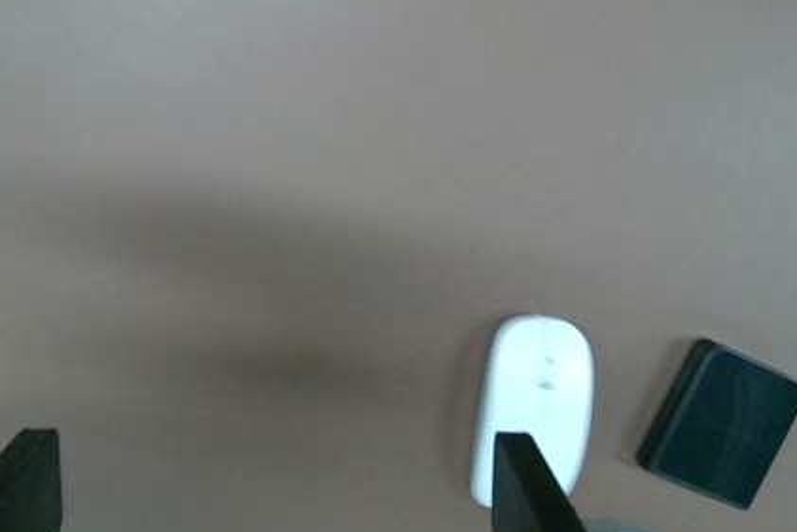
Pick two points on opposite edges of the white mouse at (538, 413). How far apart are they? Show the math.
Actual size: about 6.0 cm
Opposite edges: (482, 406), (589, 420)
Size in the image = sqrt((589 - 482)^2 + (420 - 406)^2) = 108 px
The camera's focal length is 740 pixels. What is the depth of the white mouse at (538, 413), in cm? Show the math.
Distance from the camera = focal length * actual size / size in the image = 740 * 6.0 / 108 = 41.1 cm
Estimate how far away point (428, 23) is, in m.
0.381
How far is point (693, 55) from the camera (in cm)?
40.4
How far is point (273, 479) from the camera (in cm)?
40.2
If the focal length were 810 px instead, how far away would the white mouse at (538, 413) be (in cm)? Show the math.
Distance from the camera = focal length * actual size / size in the image = 810 * 6.0 / 108 = 45.0 cm
